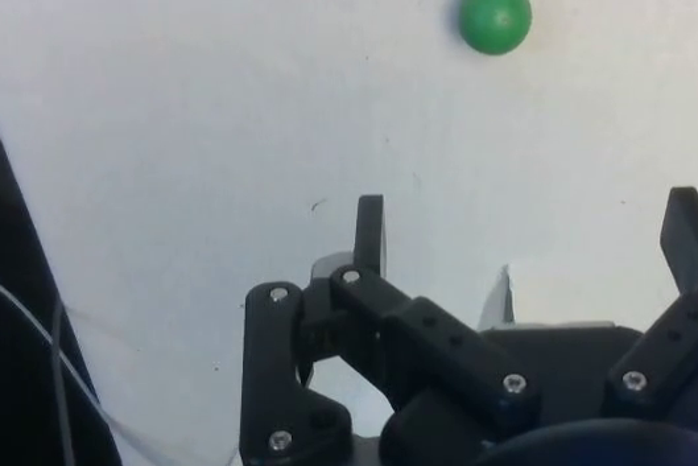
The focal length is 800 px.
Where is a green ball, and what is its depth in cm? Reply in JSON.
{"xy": [494, 17], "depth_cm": 46.0}
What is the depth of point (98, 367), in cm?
73.9
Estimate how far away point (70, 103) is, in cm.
56.1
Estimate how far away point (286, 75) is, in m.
0.54
